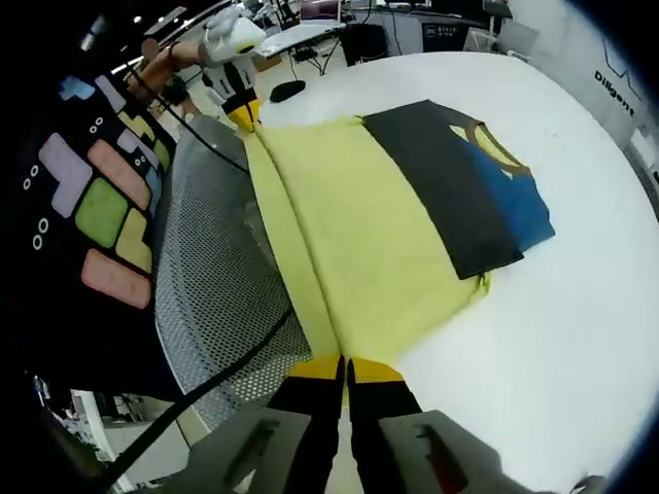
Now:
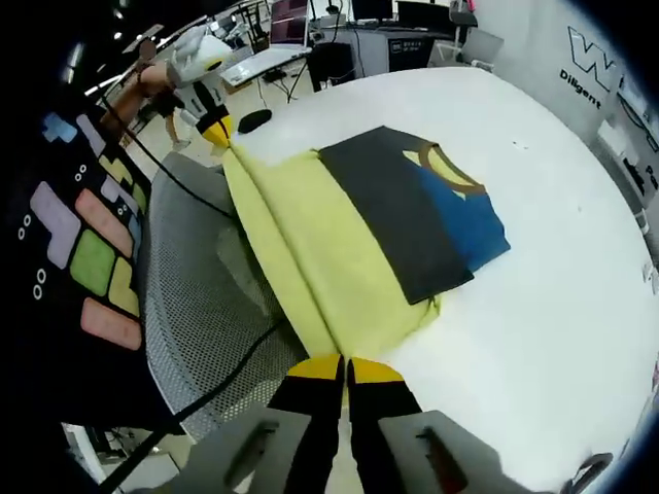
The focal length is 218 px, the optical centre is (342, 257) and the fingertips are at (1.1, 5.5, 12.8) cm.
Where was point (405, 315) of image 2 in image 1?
[455, 290]
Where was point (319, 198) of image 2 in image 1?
[361, 163]
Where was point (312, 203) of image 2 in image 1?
[353, 167]
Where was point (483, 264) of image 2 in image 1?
[530, 246]
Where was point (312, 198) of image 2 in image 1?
[353, 162]
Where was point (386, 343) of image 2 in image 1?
[434, 320]
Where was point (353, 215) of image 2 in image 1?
[400, 182]
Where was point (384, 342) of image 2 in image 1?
[429, 320]
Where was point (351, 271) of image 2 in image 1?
[392, 244]
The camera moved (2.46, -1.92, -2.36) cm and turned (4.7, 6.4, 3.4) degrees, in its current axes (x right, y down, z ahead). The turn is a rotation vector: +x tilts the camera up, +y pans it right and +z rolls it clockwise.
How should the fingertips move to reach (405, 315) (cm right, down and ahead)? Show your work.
In image 1: (455, 290)
Lens distortion: too large to triangulate
Estimated depth ≈ 24.1 cm
Right of the camera ≈ 7.3 cm
Down from the camera ≈ 6.7 cm
Offset = (right, down, depth) - fingertips = (7.3, 6.7, 24.1) - (1.1, 5.5, 12.8) = (6.2, 1.2, 11.3) cm
Would closing now pinch that exact spot? no
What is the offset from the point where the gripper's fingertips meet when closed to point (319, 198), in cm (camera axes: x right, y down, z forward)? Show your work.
In image 1: (361, 163)
Lens distortion: too large to triangulate
Estimated depth ≈ 31.2 cm
Right of the camera ≈ -3.4 cm
Down from the camera ≈ -8.8 cm
Offset = (right, down, depth) - fingertips = (-3.4, -8.8, 31.2) - (1.1, 5.5, 12.8) = (-4.5, -14.3, 18.4) cm
Would closing now pinch that exact spot? no
